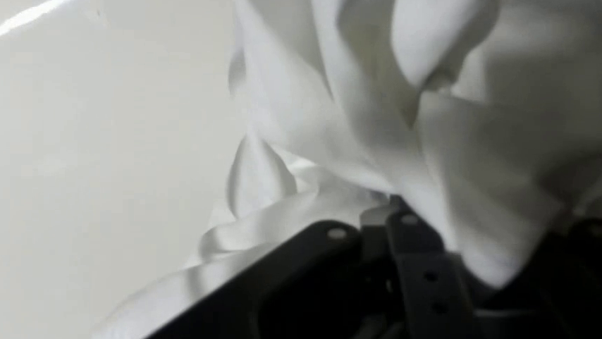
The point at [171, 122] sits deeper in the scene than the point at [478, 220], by 17.5cm.
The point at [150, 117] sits 29.0cm from the camera.
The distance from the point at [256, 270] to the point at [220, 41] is 19.0cm.
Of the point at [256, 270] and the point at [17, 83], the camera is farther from the point at [17, 83].
